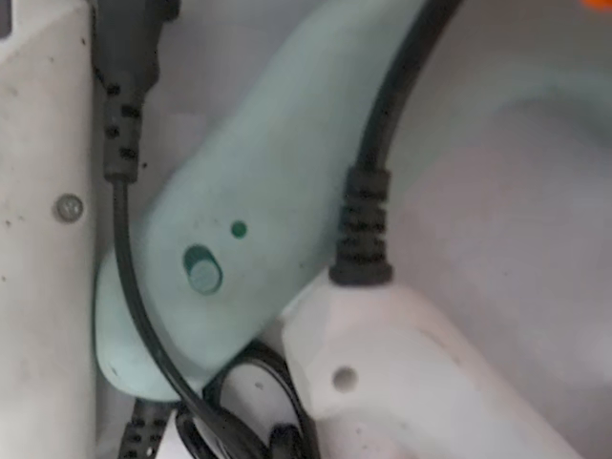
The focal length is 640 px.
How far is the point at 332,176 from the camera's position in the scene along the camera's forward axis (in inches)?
5.09

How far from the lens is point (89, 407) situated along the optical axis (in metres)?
0.133

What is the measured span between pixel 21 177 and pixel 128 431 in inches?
2.50

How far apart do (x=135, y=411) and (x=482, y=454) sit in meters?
0.073

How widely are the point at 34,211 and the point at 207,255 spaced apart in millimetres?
36

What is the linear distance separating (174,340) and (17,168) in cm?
4.6

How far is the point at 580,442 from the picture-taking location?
16.5 centimetres

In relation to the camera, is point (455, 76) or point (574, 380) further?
point (574, 380)

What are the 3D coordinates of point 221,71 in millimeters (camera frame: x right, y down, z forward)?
(-21, -34, 151)

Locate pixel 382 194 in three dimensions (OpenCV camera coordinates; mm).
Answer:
(12, -5, 125)

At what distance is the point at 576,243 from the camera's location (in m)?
0.160

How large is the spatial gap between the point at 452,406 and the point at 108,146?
0.267 ft

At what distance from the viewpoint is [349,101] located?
0.414 ft

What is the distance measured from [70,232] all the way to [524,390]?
0.352ft

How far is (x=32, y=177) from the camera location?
0.385ft

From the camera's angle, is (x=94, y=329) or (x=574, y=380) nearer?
(x=94, y=329)

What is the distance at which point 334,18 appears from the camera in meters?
0.125

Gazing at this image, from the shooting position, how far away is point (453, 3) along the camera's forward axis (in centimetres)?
11.6

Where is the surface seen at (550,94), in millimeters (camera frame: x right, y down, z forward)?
(39, -21, 130)

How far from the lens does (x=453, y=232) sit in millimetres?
158

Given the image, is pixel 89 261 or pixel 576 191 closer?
pixel 89 261
